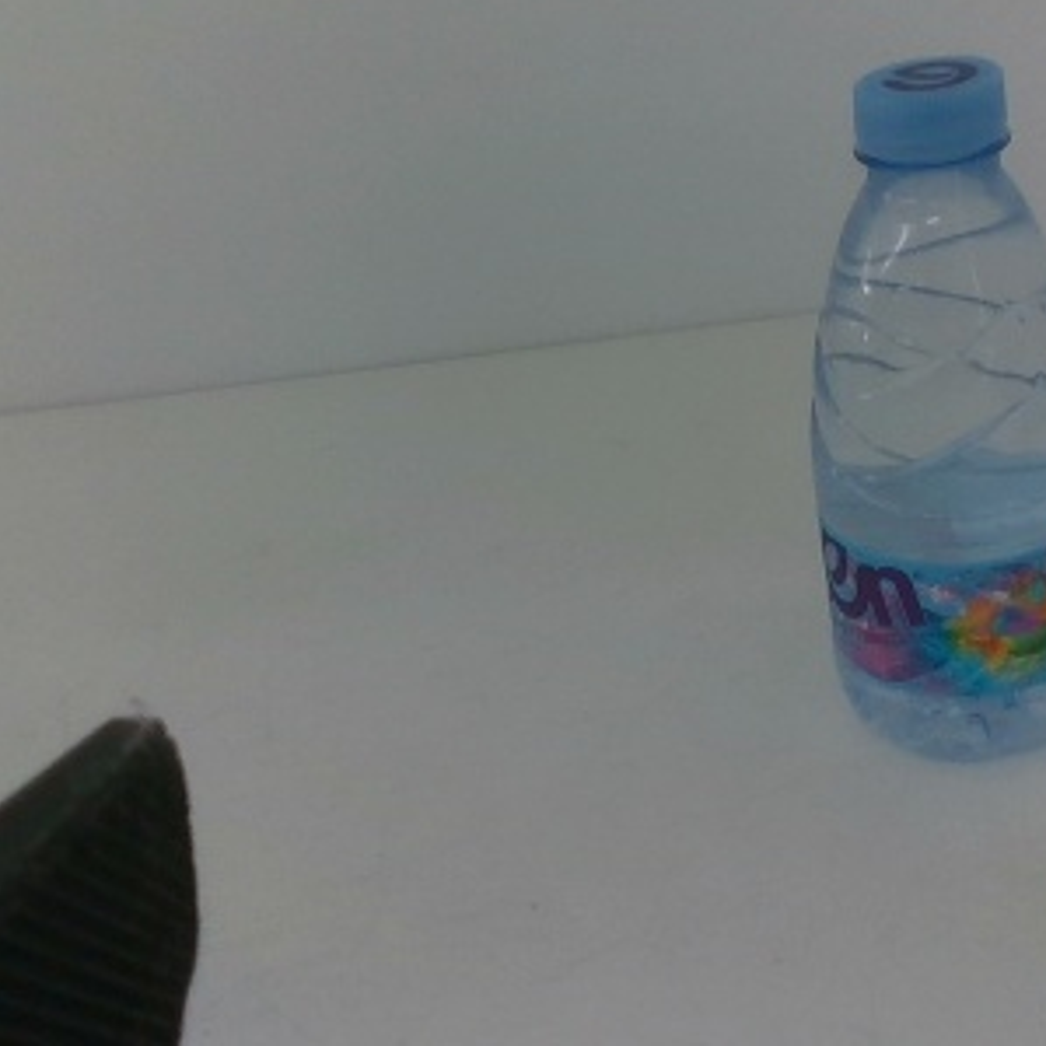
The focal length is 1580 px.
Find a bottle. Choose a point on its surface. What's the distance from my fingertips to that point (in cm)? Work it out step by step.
Where the fingertips would meet: pixel (676, 834), depth ≈ 11.9 cm
Bottle: pixel (949, 376), depth ≈ 32.8 cm
Ahead = object depth - fingertip depth = 32.8 - 11.9 = 20.9 cm
Right of the fingertips ≈ 6.8 cm
Down from the fingertips ≈ -3.9 cm
Distance = √(ahead² + right² + down²) = √(20.9² + 6.8² + (-3.9)²) = 22.3 cm
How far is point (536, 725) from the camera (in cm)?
41.8
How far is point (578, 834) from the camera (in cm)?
38.0
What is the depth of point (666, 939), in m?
0.346
